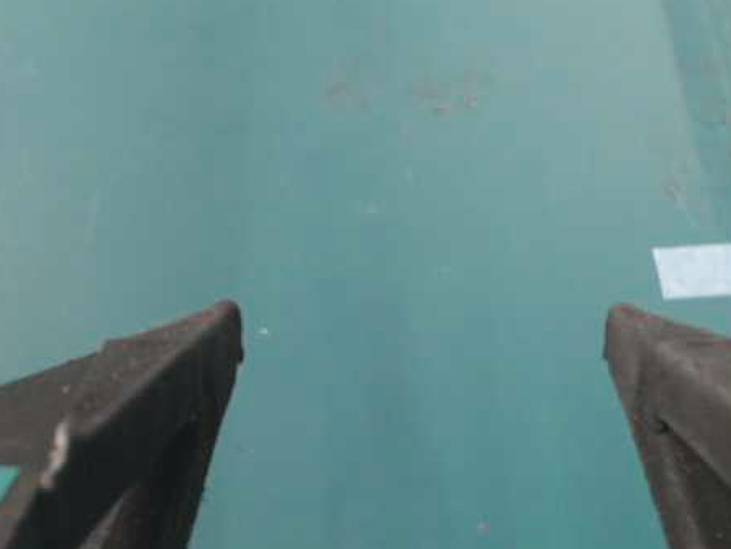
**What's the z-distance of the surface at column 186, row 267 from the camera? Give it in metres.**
About 0.313 metres.

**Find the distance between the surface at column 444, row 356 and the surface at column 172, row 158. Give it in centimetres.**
That's roughly 11.1 centimetres.

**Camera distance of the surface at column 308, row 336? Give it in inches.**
About 11.8 inches from the camera.

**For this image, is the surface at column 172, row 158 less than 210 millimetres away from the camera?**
nope

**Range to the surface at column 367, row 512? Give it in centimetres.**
26.8 centimetres.

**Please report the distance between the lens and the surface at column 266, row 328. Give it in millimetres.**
300 millimetres, roughly.

